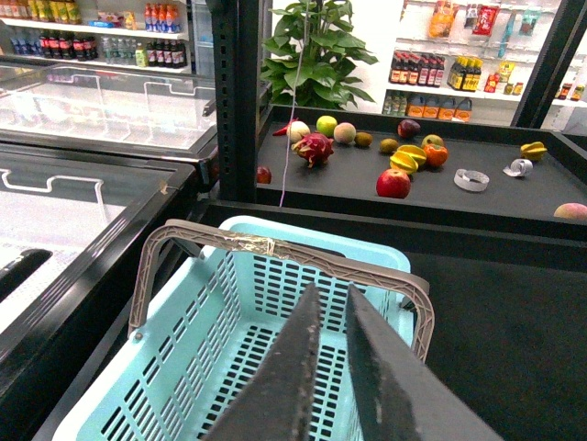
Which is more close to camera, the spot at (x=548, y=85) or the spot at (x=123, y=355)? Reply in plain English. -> The spot at (x=123, y=355) is nearer.
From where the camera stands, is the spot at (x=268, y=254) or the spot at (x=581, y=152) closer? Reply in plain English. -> Closer: the spot at (x=268, y=254)
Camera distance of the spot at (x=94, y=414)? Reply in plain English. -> I'd say 32.4 centimeters.
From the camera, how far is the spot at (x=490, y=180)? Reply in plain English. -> Maybe 123.5 centimeters.
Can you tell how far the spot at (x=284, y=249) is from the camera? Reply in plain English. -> Roughly 32.9 centimeters from the viewpoint.
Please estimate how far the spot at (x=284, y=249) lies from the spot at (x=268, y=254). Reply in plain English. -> It comes to 1.6 centimeters.
